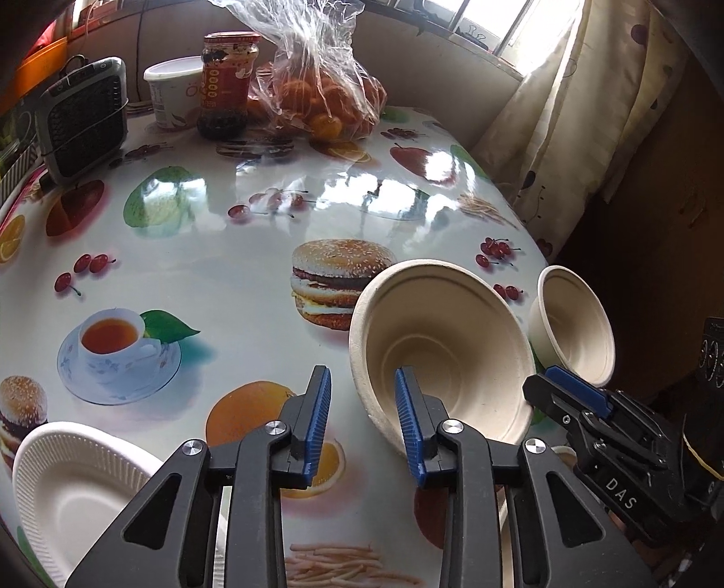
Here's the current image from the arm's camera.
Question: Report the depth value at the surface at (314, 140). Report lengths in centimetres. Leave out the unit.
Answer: 30.5

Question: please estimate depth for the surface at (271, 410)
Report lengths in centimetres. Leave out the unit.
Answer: 14.8

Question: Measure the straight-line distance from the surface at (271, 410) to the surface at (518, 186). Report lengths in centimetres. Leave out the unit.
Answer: 57.5

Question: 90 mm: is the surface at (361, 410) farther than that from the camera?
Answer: Yes.

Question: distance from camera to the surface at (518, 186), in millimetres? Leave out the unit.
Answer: 465

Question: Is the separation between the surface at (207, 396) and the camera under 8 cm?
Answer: No.

